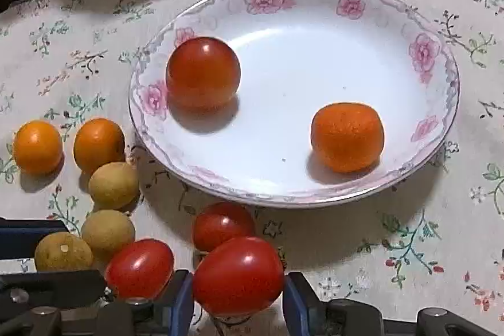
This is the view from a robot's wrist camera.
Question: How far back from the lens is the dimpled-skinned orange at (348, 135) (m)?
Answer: 0.191 m

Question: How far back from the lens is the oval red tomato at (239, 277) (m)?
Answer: 0.135 m

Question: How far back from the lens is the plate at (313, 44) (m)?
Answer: 0.266 m

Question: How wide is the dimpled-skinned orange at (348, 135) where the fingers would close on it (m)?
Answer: 0.035 m

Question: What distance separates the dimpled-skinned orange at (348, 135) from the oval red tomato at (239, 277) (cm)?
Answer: 9.1 cm

